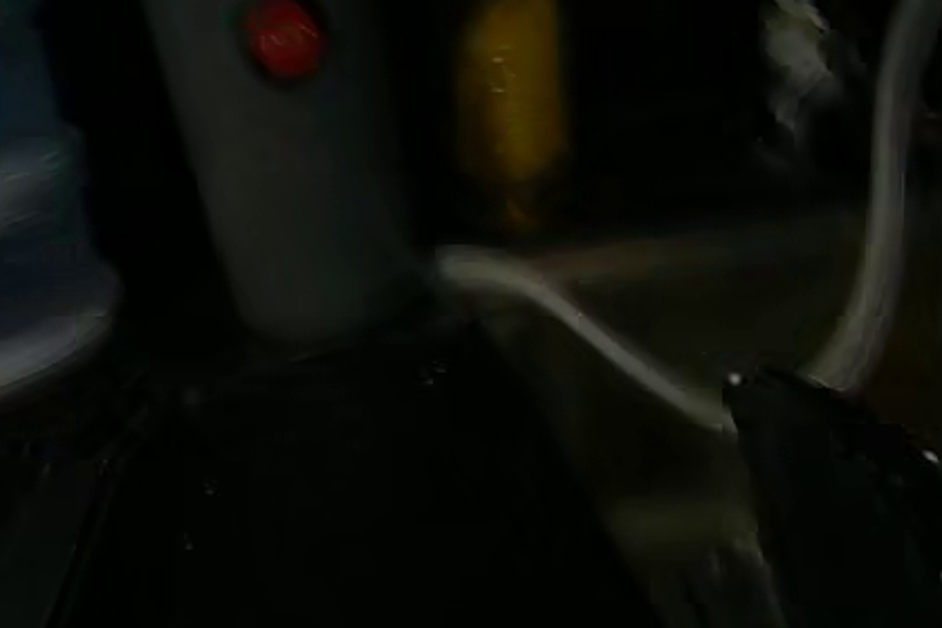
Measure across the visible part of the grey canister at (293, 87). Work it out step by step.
Physical span ≈ 10.9 cm
Edge pixels: (178, 121), (383, 61)
Span in pixels = √((383 - 178)² + (121 - 61)²) = 214 px
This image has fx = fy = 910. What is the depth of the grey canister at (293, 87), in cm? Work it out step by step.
Depth = focal length × physical span / span in pixels = 910 × 10.9 / 214 = 46.4 cm
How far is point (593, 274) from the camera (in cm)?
59.6
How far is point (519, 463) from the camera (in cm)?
36.1
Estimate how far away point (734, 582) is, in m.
0.58
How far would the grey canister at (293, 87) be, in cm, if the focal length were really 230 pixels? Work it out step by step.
Depth = focal length × physical span / span in pixels = 230 × 10.9 / 214 = 11.7 cm
